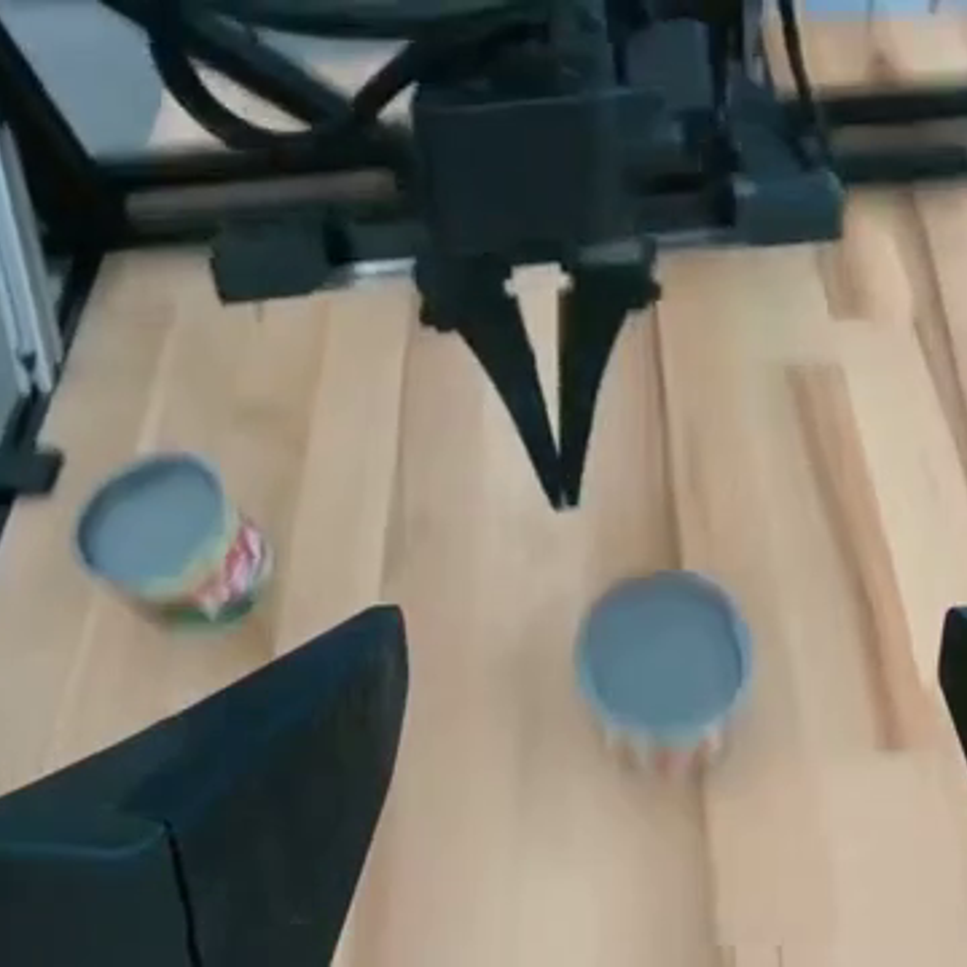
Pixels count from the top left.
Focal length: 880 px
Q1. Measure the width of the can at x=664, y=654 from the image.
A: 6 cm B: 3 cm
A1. A

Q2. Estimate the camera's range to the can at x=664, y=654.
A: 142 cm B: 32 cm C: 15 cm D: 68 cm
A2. B

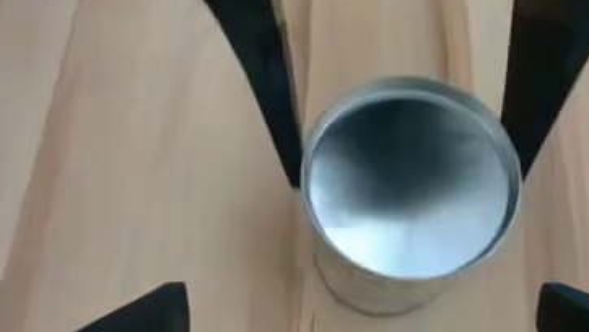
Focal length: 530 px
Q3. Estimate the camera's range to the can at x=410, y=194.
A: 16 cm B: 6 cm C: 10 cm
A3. A

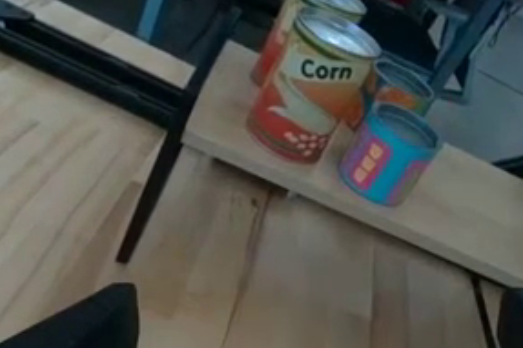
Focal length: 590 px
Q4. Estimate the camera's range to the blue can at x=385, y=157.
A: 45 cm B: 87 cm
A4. A

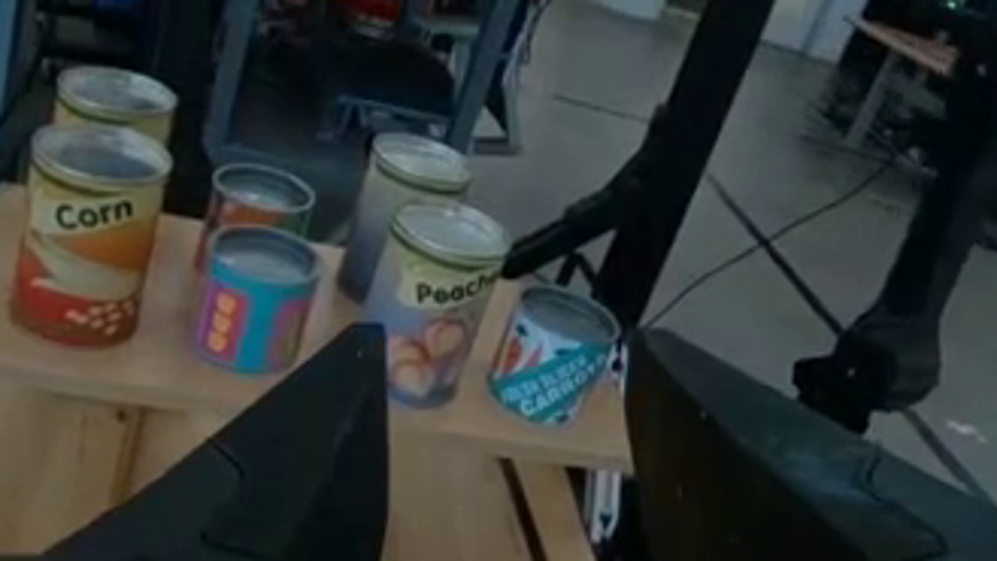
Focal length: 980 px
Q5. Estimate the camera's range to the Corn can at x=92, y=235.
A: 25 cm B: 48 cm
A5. B

